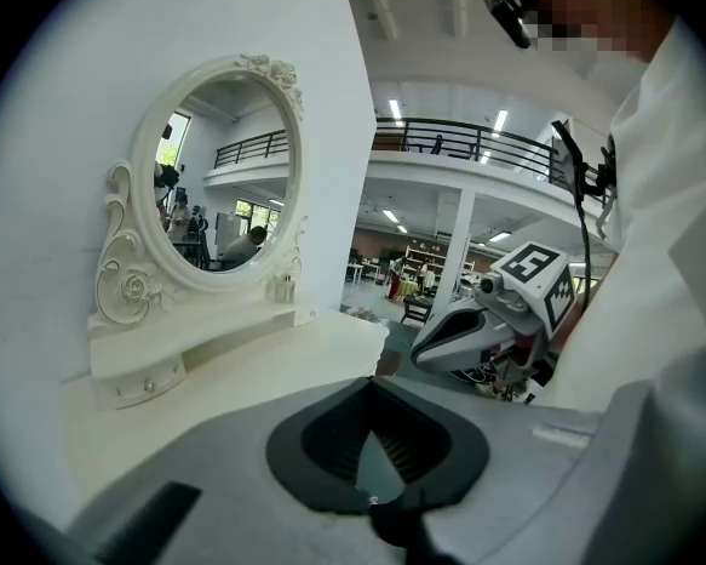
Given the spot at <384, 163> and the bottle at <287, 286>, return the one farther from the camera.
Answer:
spot at <384, 163>
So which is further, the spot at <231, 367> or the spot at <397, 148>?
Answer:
spot at <397, 148>
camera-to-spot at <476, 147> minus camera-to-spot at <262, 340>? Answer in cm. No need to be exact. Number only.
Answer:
187
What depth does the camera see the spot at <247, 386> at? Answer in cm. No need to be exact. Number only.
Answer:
33
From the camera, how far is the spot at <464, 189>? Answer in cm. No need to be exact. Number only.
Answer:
243
